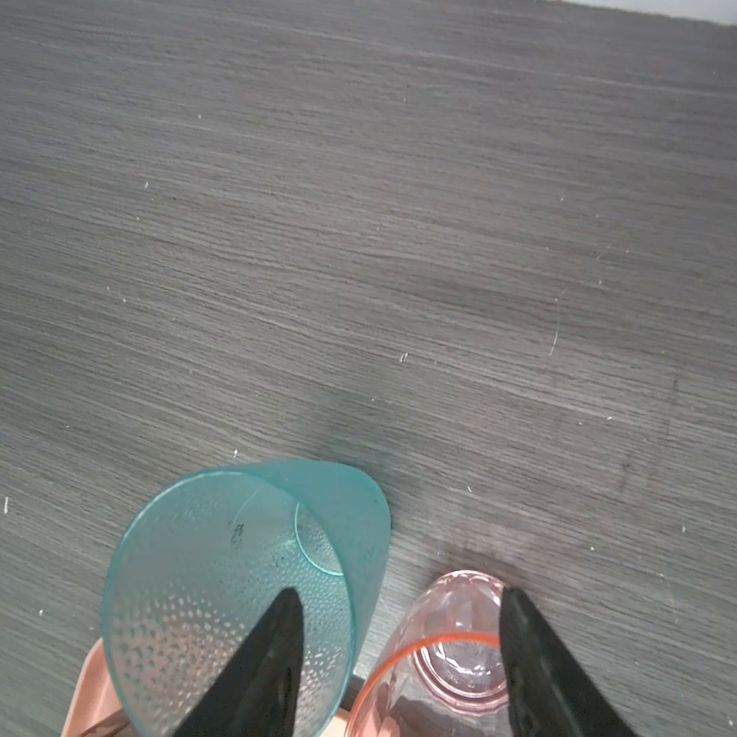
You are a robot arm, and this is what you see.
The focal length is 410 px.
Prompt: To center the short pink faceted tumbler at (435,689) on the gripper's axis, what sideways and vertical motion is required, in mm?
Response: Right by 16 mm / down by 145 mm

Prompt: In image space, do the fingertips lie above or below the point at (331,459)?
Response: Below

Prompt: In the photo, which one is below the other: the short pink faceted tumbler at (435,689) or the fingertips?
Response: The short pink faceted tumbler at (435,689)

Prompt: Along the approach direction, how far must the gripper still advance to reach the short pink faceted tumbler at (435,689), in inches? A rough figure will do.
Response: 2 in

